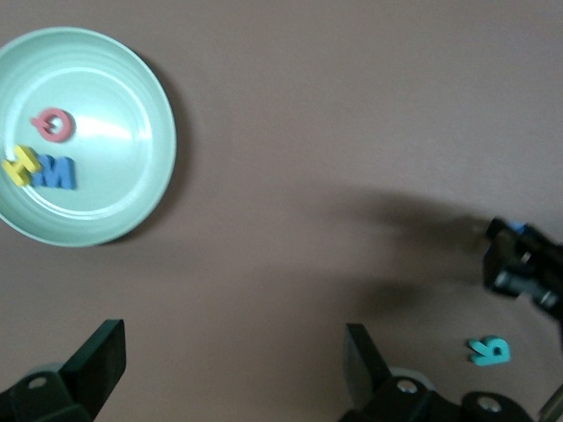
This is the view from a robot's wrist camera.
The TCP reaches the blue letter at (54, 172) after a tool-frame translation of 18.7 cm to the left, 7.2 cm up and 20.0 cm forward.
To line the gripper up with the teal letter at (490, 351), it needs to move 24.1 cm to the right.
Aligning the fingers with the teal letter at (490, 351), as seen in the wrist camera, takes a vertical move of 10.6 cm down.
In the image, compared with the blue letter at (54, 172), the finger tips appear lower.
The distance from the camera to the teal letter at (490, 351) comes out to 36.8 cm.
